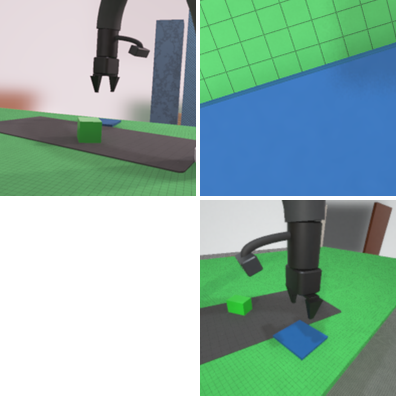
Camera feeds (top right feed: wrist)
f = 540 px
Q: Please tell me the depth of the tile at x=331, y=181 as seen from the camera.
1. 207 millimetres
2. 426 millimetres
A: 1
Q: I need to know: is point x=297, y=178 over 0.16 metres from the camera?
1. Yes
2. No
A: 1
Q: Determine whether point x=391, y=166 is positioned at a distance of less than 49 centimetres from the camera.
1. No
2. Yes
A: 2
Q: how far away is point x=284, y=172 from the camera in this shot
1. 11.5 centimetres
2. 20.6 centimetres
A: 2
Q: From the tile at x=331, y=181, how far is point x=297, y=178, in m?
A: 0.013 metres
